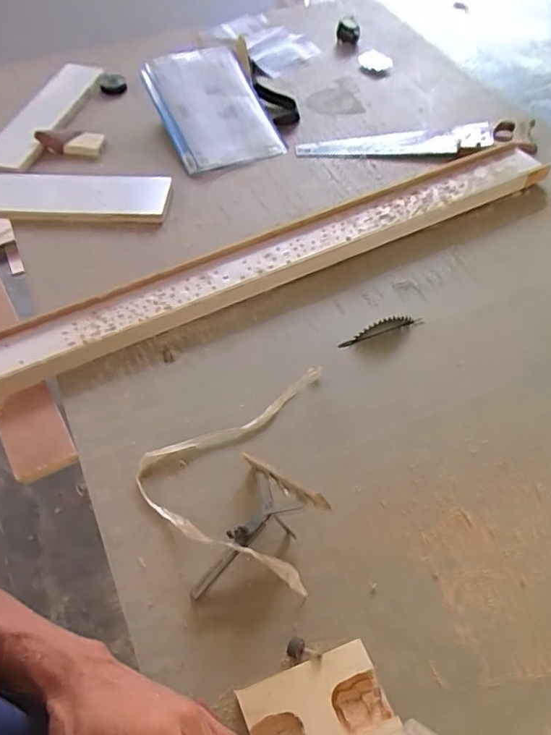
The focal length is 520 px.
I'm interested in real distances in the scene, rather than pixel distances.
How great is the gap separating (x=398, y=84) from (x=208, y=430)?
3.543 ft

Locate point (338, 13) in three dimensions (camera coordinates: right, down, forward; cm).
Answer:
(17.1, -90.6, 162.3)

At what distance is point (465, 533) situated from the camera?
631 millimetres

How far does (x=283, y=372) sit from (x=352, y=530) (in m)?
0.28

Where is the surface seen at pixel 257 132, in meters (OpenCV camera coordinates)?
(-0.038, -0.482, 1.256)

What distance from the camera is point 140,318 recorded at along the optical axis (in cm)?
90.4

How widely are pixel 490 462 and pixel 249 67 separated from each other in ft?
3.41

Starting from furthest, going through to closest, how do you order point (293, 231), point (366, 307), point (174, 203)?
point (174, 203)
point (293, 231)
point (366, 307)

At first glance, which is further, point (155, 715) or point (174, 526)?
point (174, 526)

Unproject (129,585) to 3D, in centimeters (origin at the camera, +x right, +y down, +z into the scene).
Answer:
(-18.1, 27.1, 59.5)

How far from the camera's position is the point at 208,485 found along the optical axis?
70.2 centimetres

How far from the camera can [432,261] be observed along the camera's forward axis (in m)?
0.97

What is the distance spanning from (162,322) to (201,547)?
40.3 centimetres

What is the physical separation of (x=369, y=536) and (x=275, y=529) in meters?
0.12

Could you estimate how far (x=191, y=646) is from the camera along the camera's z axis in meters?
0.55

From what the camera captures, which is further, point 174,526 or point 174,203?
point 174,203

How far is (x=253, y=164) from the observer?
1.21 meters

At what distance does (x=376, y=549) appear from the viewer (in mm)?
620

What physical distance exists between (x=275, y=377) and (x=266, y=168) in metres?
0.58

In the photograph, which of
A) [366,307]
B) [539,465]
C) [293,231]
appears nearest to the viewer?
[539,465]

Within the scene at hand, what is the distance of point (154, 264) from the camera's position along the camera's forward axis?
113.8 cm

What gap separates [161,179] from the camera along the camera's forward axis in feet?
3.82
